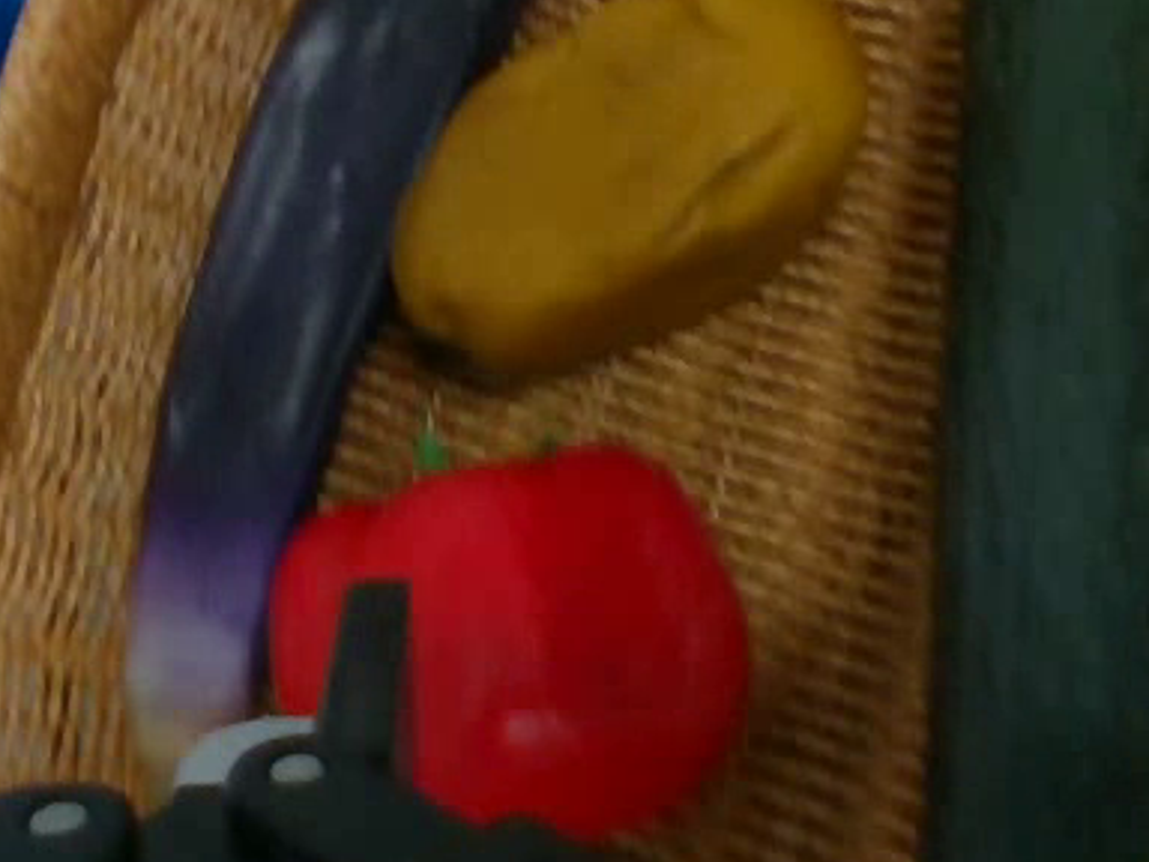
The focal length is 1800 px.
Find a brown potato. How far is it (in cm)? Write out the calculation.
Location: (629, 163)
Endpoints: (398, 311), (856, 45)
Size in pixels = √((856 - 398)² + (311 - 45)²) = 530 px
Physical size ≈ 9.5 cm
Distance = focal length × physical size / size in pixels = 1800 × 9.5 / 530 = 32.3 cm
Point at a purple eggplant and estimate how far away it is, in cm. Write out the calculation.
Location: (318, 276)
Endpoints: (207, 242), (385, 311)
Size in pixels = √((385 - 207)² + (311 - 242)²) = 191 px
Physical size ≈ 3.8 cm
Distance = focal length × physical size / size in pixels = 1800 × 3.8 / 191 = 35.8 cm
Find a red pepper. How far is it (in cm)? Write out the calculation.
Location: (522, 630)
Endpoints: (277, 699), (742, 613)
Size in pixels = √((742 - 277)² + (699 - 613)²) = 473 px
Physical size ≈ 8.6 cm
Distance = focal length × physical size / size in pixels = 1800 × 8.6 / 473 = 32.7 cm
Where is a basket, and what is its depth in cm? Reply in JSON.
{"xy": [4, 600], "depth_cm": 34.7}
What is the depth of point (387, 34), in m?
0.353
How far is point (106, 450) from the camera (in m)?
0.359
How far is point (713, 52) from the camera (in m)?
0.307
